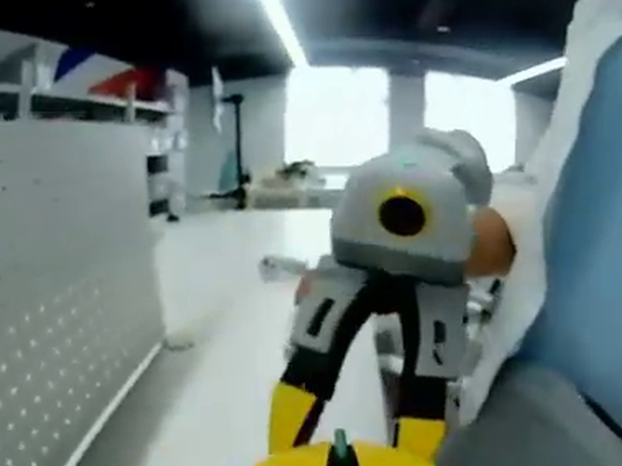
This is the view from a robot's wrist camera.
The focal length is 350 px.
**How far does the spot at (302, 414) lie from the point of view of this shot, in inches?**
5.5 in.

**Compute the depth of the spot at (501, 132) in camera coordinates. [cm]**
It's 493.0 cm away.

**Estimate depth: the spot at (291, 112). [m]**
The depth is 5.221 m.

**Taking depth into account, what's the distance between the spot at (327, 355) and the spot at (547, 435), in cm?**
About 17.2 cm.

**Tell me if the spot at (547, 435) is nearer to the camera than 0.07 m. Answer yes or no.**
No

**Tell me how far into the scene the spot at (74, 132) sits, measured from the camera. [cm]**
The depth is 33.5 cm.

